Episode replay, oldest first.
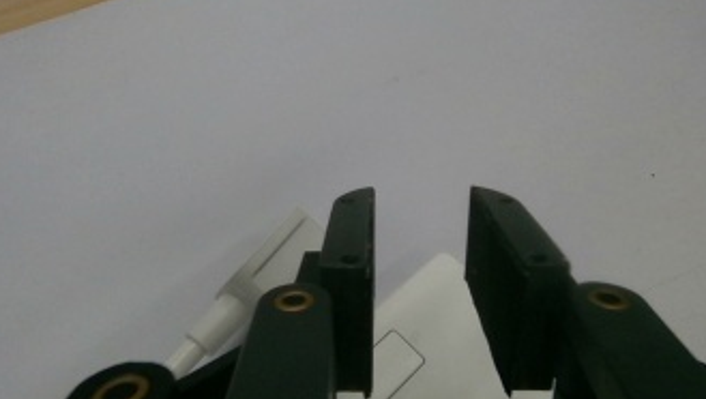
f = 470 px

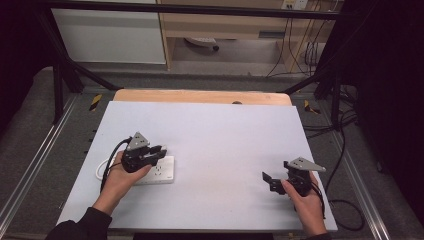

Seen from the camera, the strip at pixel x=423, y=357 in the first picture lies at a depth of 13.7 centimeters.
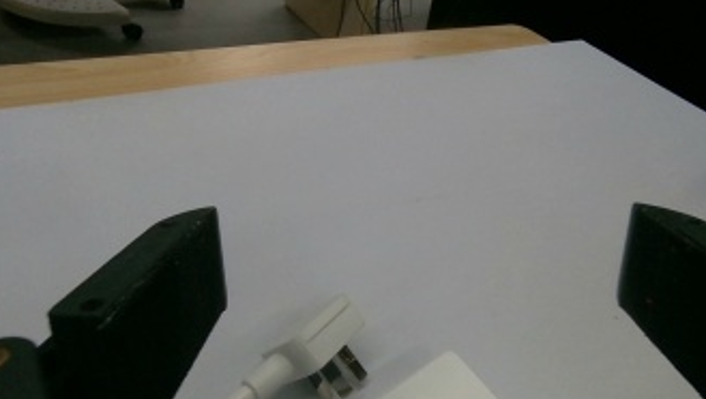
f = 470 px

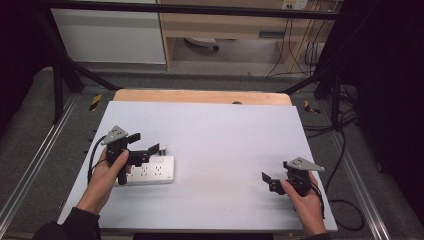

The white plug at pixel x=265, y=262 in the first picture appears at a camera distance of 14.6 centimeters.
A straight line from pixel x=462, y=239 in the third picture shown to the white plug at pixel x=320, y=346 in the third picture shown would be 13.7 centimeters long.
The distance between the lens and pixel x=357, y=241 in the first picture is 8.4 centimeters.
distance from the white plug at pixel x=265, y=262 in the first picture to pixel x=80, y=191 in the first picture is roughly 11.5 centimeters
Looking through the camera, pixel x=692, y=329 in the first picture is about 16.6 centimeters away.
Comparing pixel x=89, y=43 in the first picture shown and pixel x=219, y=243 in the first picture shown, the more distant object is pixel x=89, y=43 in the first picture shown.
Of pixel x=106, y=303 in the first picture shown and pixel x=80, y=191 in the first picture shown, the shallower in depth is pixel x=106, y=303 in the first picture shown.
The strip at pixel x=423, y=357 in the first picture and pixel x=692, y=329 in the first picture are 10.9 centimeters apart.
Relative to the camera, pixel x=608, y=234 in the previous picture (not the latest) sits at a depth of 31.5 centimeters.
